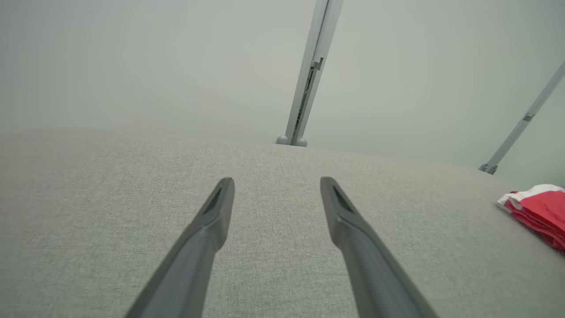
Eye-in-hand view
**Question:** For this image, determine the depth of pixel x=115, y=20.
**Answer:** Pixel x=115, y=20 sits about 51.3 centimetres away.

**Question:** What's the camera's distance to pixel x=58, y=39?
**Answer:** Depth: 51.2 centimetres.

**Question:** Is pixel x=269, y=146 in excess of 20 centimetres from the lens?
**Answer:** Yes.

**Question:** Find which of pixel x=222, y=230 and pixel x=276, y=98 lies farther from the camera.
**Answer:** Probably pixel x=276, y=98.

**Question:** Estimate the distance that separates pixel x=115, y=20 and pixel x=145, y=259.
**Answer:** Around 60.4 centimetres, point to point.

